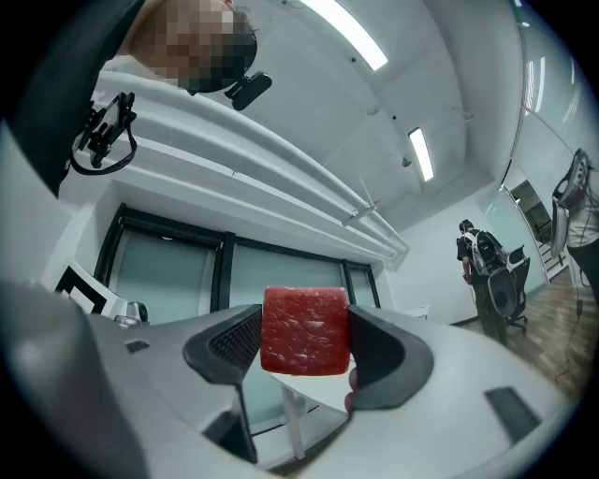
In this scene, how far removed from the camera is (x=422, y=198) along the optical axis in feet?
9.330

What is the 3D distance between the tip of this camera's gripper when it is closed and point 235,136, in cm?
94.7

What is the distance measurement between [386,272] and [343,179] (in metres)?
1.966

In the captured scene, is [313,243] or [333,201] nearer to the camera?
[333,201]

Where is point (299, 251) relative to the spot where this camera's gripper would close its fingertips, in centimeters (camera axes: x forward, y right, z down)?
(149.2, -1.4, 11.6)

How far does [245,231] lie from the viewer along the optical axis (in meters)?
1.129

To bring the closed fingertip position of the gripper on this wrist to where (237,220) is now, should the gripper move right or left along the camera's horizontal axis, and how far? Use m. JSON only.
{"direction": "left", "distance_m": 0.461}

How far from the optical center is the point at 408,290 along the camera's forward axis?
2693 mm

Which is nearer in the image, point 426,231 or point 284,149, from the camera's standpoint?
point 284,149

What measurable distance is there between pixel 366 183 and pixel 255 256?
2601mm

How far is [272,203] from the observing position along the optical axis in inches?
46.63

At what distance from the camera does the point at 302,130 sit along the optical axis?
166.8cm

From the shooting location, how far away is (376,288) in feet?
7.962

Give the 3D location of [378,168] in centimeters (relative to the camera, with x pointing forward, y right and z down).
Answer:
(237.0, 150.2, -130.9)

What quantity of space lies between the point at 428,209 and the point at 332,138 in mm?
2875

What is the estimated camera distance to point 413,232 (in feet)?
9.560

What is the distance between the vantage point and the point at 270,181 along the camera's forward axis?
3.134 ft

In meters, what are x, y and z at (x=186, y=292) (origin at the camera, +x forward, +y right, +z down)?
(0.811, -0.820, 0.403)

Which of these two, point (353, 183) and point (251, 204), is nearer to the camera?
point (251, 204)

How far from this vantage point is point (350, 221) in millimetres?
1484

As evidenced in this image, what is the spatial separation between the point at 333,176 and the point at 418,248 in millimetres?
3142

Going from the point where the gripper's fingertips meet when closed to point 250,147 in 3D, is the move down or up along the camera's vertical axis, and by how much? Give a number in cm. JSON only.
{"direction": "up", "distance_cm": 62.8}

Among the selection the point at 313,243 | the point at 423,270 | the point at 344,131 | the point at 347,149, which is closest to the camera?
the point at 313,243

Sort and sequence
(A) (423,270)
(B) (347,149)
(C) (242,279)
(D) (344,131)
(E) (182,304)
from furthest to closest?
(A) (423,270) > (B) (347,149) > (D) (344,131) > (C) (242,279) > (E) (182,304)

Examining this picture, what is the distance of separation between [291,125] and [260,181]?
1.285m

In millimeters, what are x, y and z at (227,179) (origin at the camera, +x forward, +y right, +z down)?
(914, -529, -416)

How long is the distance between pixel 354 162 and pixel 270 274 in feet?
7.421
